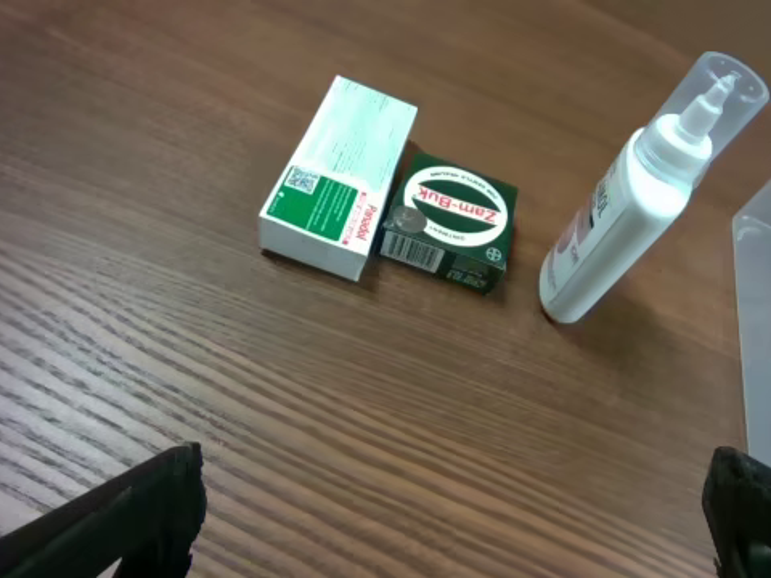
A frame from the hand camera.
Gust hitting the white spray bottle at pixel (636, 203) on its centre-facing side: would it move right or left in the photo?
right
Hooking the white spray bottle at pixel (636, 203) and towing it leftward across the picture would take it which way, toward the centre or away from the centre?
toward the centre
